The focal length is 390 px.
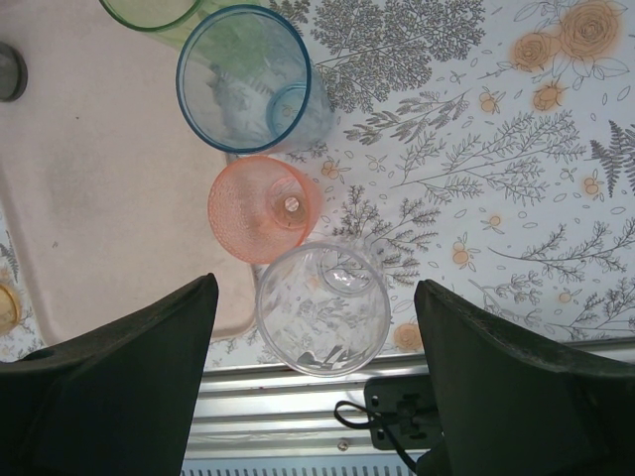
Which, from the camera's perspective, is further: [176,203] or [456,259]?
[176,203]

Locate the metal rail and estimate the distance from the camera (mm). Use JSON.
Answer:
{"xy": [299, 417], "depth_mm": 402}

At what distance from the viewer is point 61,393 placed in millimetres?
61

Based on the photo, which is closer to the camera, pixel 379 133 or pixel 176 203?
pixel 379 133

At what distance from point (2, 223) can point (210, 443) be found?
1.133 ft

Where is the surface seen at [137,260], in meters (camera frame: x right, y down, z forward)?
(-0.192, 0.025, 0.409)

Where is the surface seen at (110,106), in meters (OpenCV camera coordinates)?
(-0.211, -0.131, 0.391)

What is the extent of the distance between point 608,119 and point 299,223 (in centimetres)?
27.1

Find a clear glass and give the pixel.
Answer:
(322,308)

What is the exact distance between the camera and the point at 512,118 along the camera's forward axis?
324 mm

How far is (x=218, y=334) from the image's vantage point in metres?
0.402

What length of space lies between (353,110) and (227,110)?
124mm

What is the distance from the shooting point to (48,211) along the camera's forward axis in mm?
424

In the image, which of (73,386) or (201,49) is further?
(201,49)

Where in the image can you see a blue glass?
(243, 80)

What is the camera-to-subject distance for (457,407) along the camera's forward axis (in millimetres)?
104

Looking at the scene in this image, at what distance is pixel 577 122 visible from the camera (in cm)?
31.4

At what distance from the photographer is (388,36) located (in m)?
0.334

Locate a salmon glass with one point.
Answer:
(263, 208)

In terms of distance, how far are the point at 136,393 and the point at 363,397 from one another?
1.104 ft

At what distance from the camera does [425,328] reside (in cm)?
13.6
